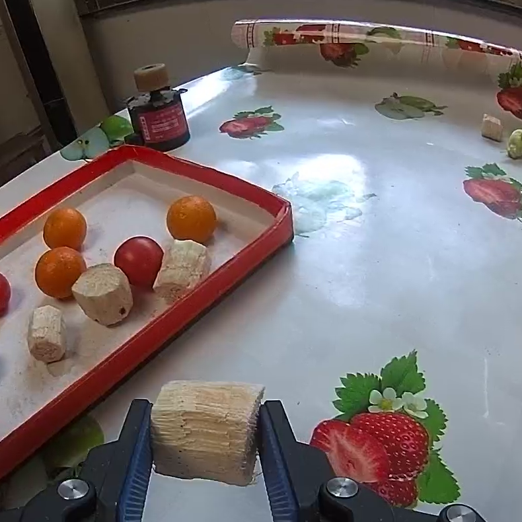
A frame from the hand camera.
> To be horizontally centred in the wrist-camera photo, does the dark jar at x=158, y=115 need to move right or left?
right
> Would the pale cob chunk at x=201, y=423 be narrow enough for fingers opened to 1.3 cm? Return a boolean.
False
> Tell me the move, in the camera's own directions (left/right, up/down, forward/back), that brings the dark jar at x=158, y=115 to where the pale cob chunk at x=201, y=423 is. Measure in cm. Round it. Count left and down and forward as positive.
[-5, +23, -27]
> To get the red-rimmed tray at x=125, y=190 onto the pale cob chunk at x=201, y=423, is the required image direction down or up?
down
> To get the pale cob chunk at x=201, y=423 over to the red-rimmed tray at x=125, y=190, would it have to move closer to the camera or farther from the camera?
farther
